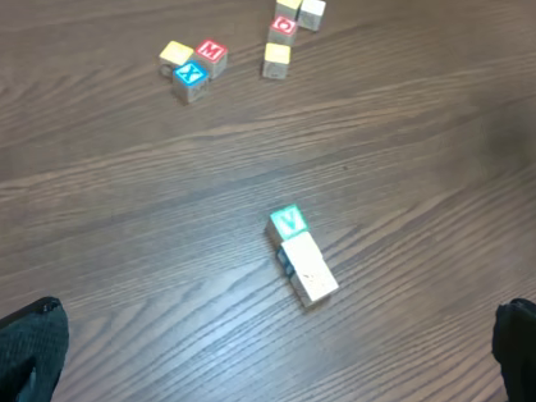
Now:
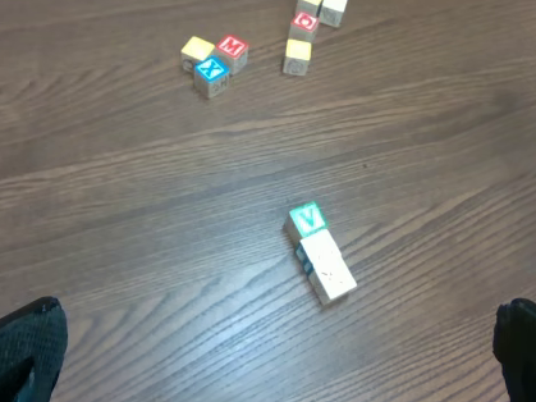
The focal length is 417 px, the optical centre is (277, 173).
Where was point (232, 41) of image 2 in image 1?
[210, 45]
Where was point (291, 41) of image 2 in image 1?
[270, 45]
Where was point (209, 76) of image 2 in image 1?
[188, 80]
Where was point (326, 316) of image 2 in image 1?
[309, 318]
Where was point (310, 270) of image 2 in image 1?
[291, 273]
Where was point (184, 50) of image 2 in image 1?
[163, 55]
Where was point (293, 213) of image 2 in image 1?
[274, 216]
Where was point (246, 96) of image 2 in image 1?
[226, 100]
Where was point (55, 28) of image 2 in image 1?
[30, 33]
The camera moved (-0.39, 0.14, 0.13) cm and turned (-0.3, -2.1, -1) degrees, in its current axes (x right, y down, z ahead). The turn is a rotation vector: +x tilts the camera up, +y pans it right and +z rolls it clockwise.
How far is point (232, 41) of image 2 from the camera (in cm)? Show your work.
In image 1: (210, 45)
Lens distortion: small
Corrected for the turn = (210, 45) rotated by (0.3, 2.1, 1) degrees = (228, 42)
Parallax in x = 228 - 232 = -4 px, too small to triangulate
Depth by eye ≈ 50.1 cm
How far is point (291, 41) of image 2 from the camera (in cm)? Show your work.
In image 1: (270, 45)
Lens distortion: small
Corrected for the turn = (270, 45) rotated by (0.3, 2.1, 1) degrees = (288, 43)
Parallax in x = 288 - 291 = -3 px, too small to triangulate
Depth by eye ≈ 51.3 cm
